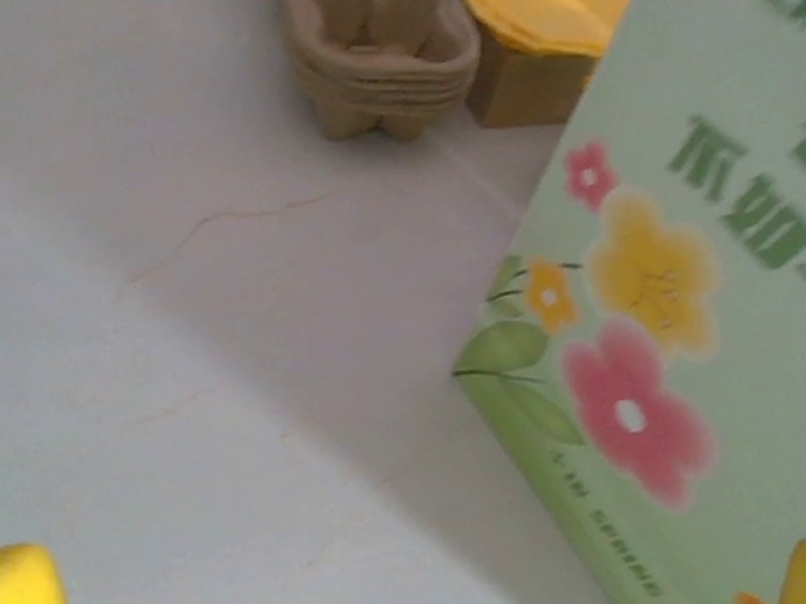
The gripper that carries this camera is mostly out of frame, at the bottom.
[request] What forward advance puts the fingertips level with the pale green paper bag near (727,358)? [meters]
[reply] 0.107 meters
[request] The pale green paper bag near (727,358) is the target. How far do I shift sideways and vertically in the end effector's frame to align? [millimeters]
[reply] right 87 millimeters, down 27 millimeters
